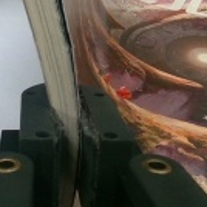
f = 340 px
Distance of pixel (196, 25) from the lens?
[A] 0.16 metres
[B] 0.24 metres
[B]

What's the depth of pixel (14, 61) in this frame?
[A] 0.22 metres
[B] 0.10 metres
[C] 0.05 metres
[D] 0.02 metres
[A]

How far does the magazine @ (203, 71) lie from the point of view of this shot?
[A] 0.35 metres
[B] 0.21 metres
[B]

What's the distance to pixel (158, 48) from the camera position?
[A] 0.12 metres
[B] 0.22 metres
[B]

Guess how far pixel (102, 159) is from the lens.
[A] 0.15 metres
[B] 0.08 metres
[B]

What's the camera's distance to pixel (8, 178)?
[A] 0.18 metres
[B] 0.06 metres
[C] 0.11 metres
[B]

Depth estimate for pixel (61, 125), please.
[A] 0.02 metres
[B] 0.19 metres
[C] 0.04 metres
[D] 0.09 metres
[D]

